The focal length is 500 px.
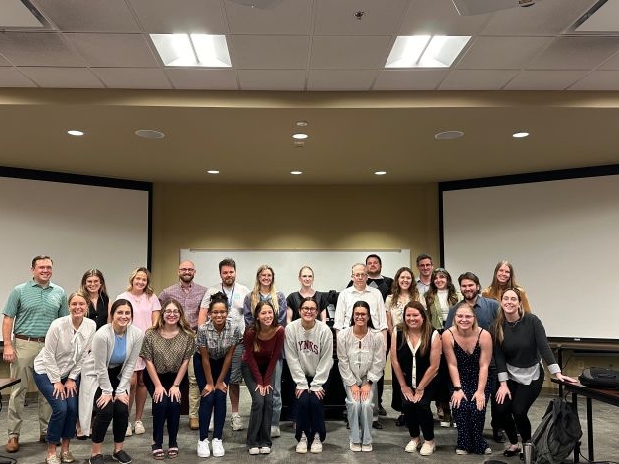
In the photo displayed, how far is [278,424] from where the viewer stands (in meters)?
4.53

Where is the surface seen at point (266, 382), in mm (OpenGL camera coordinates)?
(-348, -1221, -4001)

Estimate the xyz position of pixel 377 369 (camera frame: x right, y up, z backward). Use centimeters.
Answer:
(56, -114, -411)

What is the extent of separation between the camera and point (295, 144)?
5.44 m

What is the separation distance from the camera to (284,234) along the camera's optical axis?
7.53m

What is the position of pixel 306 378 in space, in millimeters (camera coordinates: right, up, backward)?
(-26, -1231, -4149)

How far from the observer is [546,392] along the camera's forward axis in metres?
6.66

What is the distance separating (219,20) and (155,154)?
2819 mm

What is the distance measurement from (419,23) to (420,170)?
3456 millimetres

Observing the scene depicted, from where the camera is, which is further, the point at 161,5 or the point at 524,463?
the point at 524,463

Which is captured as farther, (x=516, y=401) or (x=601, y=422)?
(x=601, y=422)

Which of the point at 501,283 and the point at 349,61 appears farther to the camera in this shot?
the point at 501,283

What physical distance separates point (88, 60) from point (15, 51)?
498 millimetres

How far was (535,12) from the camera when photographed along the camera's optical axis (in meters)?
3.24

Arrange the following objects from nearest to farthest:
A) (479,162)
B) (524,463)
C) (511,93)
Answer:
(524,463) → (511,93) → (479,162)

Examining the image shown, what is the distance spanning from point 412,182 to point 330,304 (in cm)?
308

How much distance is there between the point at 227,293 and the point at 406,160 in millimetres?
2900

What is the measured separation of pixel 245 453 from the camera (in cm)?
390

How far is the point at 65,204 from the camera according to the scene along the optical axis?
6.69 meters

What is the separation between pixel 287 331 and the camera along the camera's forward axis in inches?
164

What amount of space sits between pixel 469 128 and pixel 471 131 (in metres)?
0.12

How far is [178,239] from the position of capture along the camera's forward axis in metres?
7.41

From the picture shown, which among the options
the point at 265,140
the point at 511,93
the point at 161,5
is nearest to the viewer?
the point at 161,5
